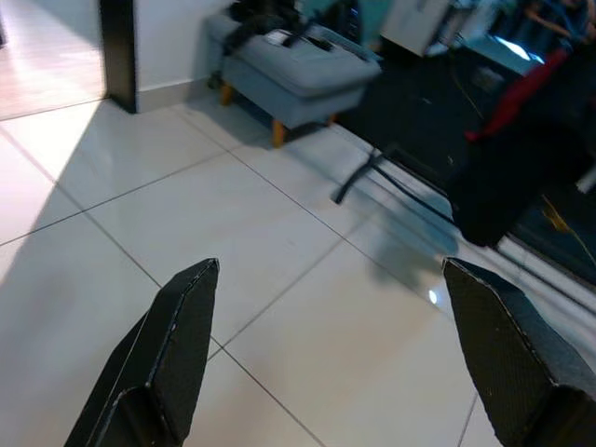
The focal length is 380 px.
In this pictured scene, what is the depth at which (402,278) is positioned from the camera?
3.923 ft

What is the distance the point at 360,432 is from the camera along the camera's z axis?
0.84 metres

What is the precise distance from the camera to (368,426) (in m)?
0.85

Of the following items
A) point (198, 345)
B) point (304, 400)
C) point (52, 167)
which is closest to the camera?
point (198, 345)

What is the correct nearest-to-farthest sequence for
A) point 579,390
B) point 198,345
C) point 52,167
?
point 579,390
point 198,345
point 52,167

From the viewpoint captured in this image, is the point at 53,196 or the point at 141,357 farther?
the point at 53,196

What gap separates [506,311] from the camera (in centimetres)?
7.9

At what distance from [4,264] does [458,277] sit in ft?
3.61

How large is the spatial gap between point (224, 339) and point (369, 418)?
1.253 feet

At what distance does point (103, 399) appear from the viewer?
6.5 centimetres

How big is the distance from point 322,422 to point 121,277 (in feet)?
1.96

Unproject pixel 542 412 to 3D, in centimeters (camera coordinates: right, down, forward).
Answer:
(4.3, 3.4, 6.6)

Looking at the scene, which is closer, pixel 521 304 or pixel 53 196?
pixel 521 304

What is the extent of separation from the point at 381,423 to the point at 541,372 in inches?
36.24

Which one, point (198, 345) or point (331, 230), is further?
point (331, 230)

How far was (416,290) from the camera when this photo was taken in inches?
46.45

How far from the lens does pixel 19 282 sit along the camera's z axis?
88.1 centimetres

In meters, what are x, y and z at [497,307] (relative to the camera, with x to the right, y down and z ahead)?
(0.043, 0.019, 0.082)

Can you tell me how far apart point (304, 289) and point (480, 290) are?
3.265ft

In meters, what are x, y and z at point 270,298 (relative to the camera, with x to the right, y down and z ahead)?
(-0.077, 0.214, 1.016)

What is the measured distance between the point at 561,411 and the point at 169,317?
74mm

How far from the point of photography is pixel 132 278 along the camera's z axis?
0.95 meters

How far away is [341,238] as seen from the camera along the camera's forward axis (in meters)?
1.25
